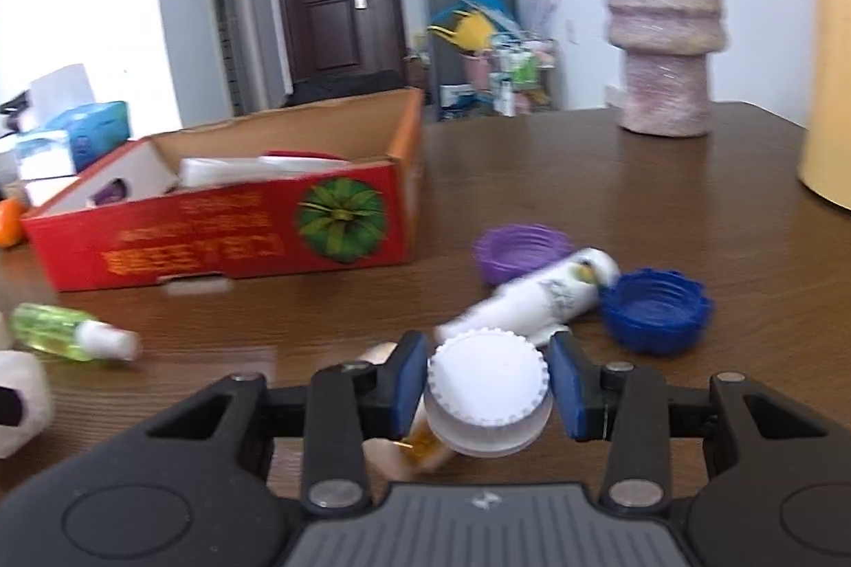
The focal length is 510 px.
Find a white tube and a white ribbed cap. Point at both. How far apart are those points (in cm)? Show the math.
White tube: at (542, 291), depth ≈ 24.3 cm
White ribbed cap: at (487, 376), depth ≈ 11.8 cm
Offset across the image ≈ 2.6 cm
Depth offset = 24.3 − 11.8 = 12.5 cm
Straight-line distance = √(offset across the image² + depth offset²) = √(2.6² + 12.5²) = 12.8 cm
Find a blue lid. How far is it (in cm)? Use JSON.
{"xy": [656, 308], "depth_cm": 24.0}
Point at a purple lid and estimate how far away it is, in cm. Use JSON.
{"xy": [522, 251], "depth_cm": 29.4}
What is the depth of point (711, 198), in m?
0.383
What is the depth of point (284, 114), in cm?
49.1
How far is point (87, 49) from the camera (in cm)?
210.9
